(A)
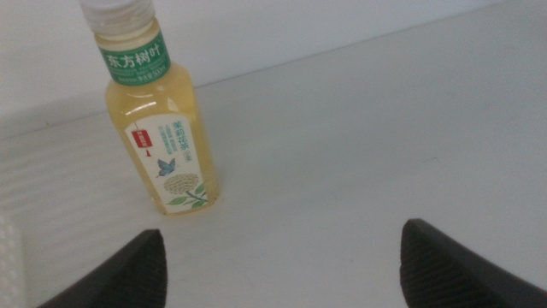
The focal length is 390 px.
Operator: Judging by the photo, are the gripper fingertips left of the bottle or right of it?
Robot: right
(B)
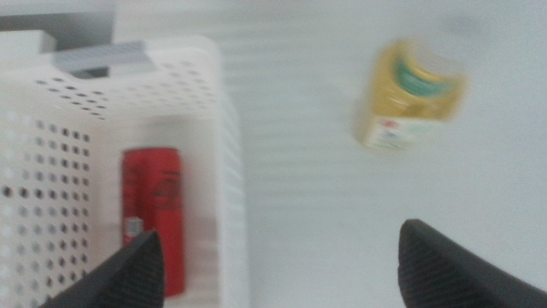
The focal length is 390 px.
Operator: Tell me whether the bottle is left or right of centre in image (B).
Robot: right
